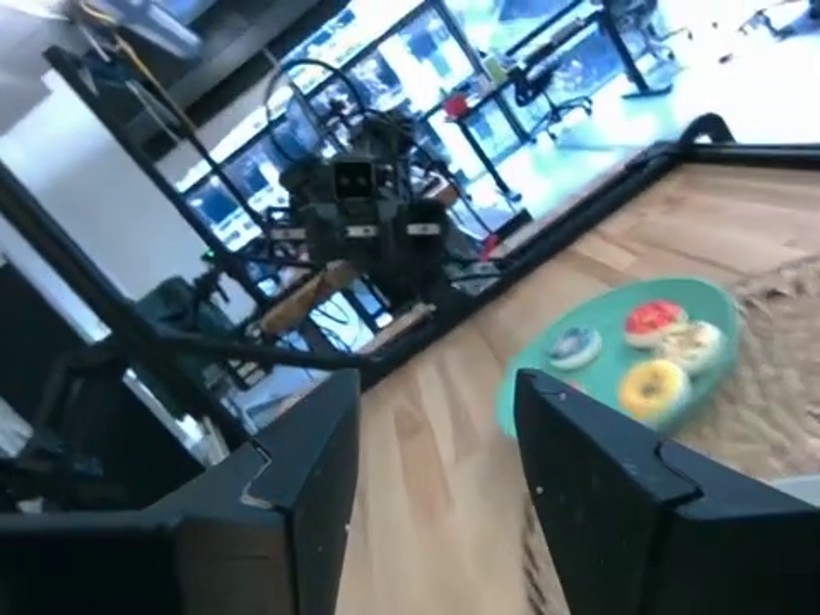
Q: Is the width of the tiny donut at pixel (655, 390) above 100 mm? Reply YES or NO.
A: NO.
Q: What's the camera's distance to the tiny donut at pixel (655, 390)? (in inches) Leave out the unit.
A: 14.9
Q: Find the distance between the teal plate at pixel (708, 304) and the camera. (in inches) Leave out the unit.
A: 16.9
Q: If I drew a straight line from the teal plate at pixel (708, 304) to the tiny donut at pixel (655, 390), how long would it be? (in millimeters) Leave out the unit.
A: 102
